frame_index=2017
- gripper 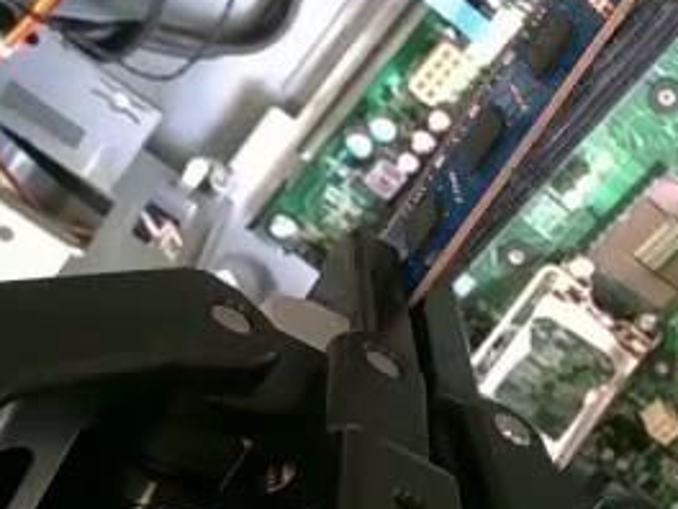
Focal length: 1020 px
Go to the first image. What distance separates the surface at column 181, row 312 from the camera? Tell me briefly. 10.8 cm.
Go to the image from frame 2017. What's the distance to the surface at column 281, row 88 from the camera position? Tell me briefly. 36.5 cm from the camera.
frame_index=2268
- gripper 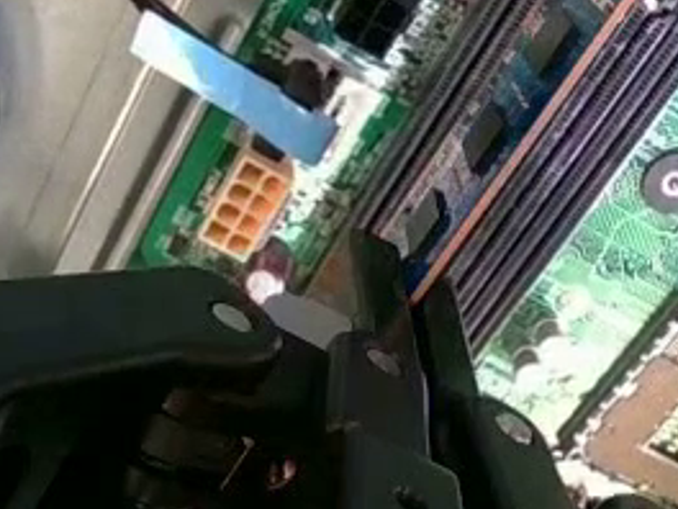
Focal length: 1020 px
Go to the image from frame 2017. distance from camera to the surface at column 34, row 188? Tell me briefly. Its depth is about 35.3 cm.
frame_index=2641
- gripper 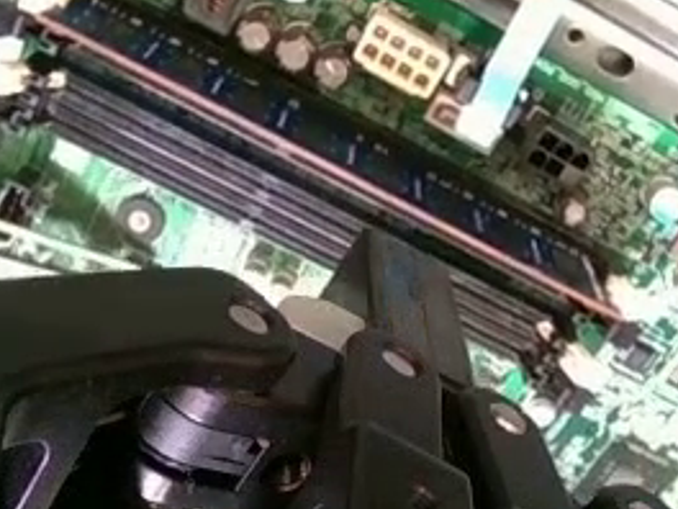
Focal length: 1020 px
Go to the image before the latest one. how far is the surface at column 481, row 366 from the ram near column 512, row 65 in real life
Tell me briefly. roughly 6.4 cm
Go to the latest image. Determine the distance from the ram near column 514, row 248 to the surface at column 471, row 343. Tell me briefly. Approximately 4.3 cm.
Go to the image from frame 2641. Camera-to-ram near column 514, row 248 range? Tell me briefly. I'd say 22.1 cm.
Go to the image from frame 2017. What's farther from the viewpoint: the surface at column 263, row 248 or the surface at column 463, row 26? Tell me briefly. The surface at column 263, row 248, by depth.
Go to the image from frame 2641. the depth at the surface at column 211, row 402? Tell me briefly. Estimated at 10.5 cm.
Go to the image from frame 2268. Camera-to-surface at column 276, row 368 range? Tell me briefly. 11.7 cm, roughly.
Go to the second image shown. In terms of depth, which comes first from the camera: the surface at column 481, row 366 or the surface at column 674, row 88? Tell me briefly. Looks like the surface at column 674, row 88.
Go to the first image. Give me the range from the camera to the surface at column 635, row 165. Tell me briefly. The surface at column 635, row 165 sits about 35.7 cm away.
